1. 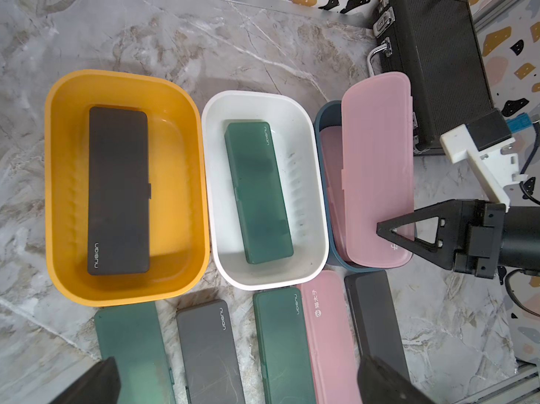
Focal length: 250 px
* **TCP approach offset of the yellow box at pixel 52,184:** 187 millimetres.
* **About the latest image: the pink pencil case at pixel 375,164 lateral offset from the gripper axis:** 166 millimetres to the right.
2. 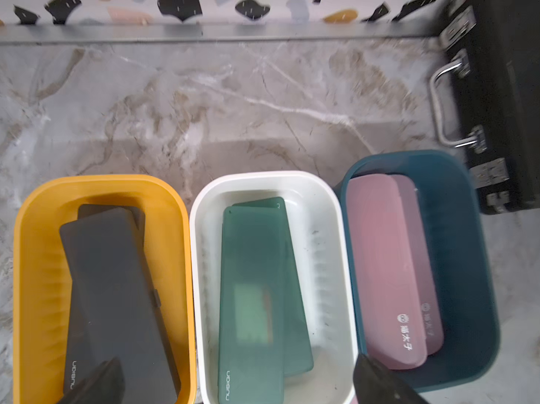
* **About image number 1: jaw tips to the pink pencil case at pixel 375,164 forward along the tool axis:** 242 millimetres.
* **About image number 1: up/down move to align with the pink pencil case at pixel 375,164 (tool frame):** 17 millimetres up.
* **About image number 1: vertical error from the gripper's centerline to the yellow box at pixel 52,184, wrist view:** 11 millimetres up.
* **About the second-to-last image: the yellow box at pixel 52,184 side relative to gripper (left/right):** Left.
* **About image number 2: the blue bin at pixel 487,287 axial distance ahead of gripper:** 151 millimetres.
